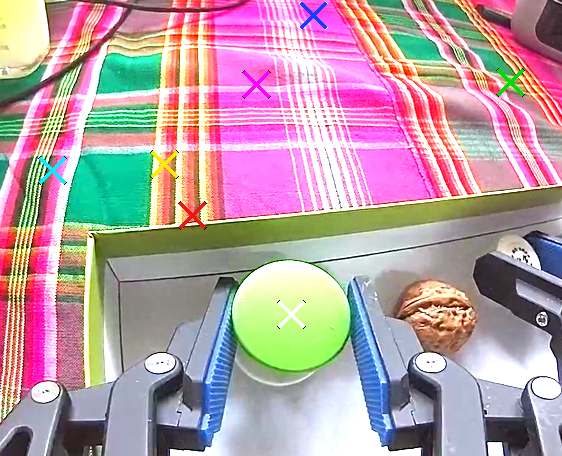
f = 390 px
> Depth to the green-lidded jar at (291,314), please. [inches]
About 4.1 inches from the camera.
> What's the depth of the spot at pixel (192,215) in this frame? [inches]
That's 5.9 inches.
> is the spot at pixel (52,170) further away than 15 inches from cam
nope
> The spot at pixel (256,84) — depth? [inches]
Close to 7.7 inches.
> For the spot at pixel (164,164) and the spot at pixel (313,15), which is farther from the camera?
Farther: the spot at pixel (313,15)
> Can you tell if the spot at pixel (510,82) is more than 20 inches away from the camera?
nope
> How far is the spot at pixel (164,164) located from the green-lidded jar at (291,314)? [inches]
approx 3.7 inches
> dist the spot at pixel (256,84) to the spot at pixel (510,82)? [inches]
About 8.0 inches apart.
